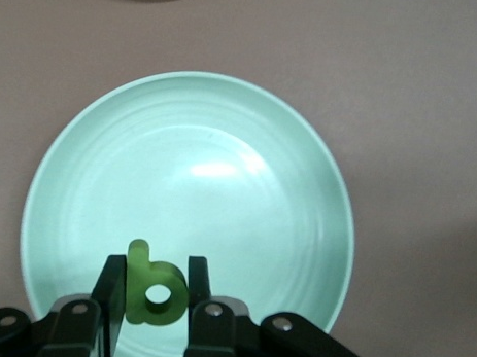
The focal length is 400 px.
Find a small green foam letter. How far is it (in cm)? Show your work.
Location: (154, 285)
Edges: (126, 282), (185, 283)
Apparent size = √((185 − 126)² + (283 − 282)²) = 59 px
Actual size ≈ 2.1 cm
Depth = focal length × actual size / apparent size = 400 × 2.1 / 59 = 14.2 cm
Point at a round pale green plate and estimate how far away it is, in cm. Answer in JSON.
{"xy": [262, 197], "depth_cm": 26.1}
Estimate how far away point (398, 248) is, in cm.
27.3
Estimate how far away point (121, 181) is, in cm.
25.1
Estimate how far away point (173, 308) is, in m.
0.144
